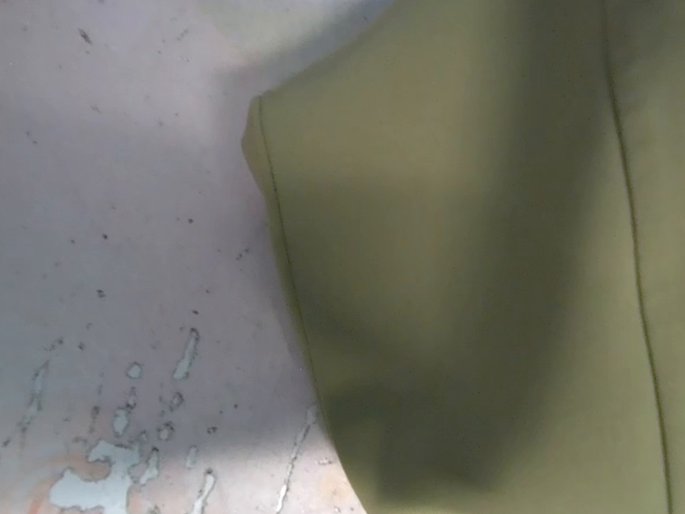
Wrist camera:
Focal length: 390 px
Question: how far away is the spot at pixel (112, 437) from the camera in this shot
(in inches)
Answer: 5.1 inches

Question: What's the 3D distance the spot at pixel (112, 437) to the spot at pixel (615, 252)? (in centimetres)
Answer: 16.9 centimetres

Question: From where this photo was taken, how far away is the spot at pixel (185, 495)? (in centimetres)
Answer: 13.0 centimetres

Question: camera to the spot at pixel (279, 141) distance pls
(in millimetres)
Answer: 139 millimetres

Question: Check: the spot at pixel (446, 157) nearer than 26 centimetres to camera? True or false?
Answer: True

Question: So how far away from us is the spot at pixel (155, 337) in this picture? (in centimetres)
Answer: 13.4 centimetres

